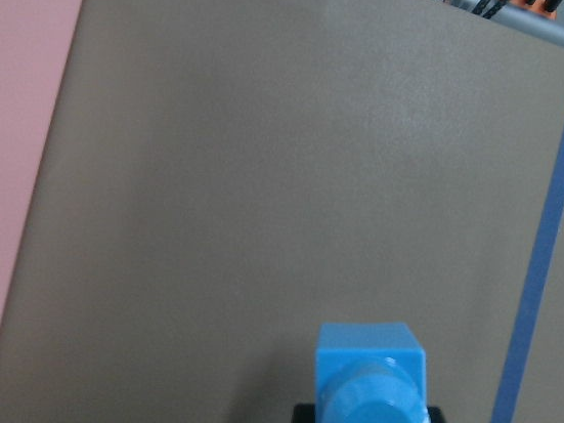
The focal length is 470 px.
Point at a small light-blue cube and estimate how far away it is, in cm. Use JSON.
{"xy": [369, 362], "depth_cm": 13.3}
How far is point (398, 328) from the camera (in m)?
0.156
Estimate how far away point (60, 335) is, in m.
0.197
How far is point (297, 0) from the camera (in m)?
0.235
